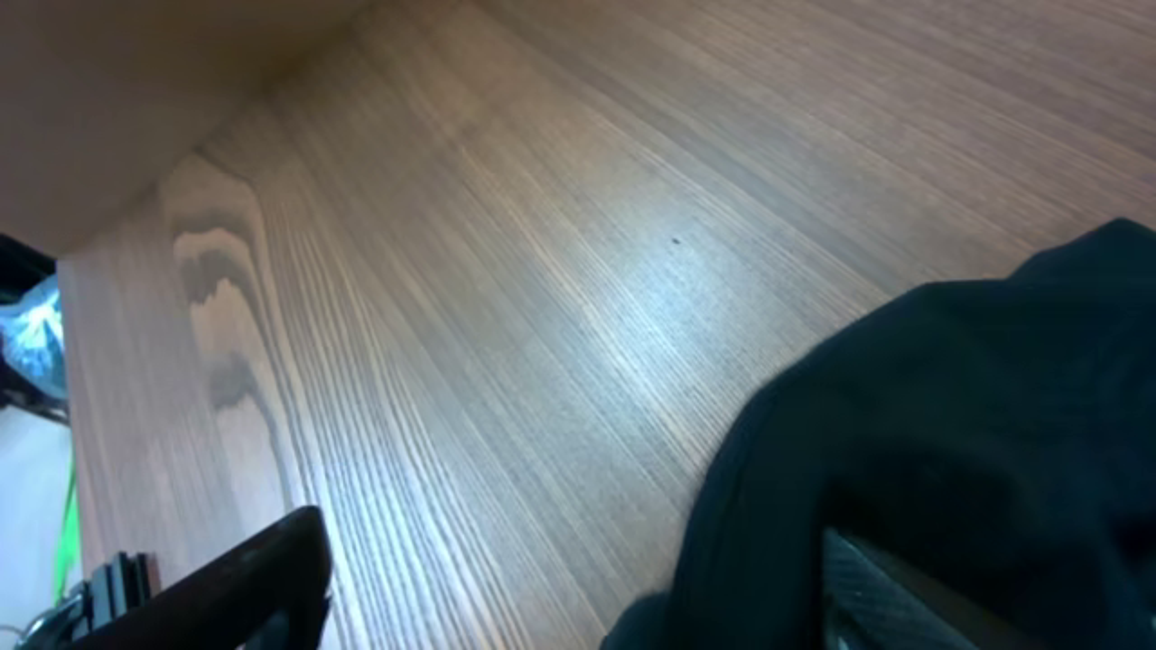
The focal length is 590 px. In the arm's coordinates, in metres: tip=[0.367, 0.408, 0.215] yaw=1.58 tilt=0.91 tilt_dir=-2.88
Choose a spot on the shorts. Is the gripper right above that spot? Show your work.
Shorts: at (978, 416)
Spot straight below the gripper: (710, 580)
Error right in the image ≈ 0.128 m
Error up in the image ≈ 0.068 m
Image right, in the arm's axes = (cos(yaw), sin(yaw)) = (cos(1.58), sin(1.58)) = (-0.009, 1.000)
Image up, in the arm's axes = (-sin(yaw), cos(yaw)) = (-1.000, -0.009)
Move = error right × image right + error up × image up = 0.128 × (-0.009, 1.000) + 0.068 × (-1.000, -0.009) = (-0.069, 0.127) m
Goal = tip + move = (0.367, 0.408) + (-0.069, 0.127) = (0.298, 0.535) m
Length of the move = √((-0.069)² + 0.127²) = 0.145 m
Lined up (within 0.02 m)? 0.145 ≥ 0.02, so no
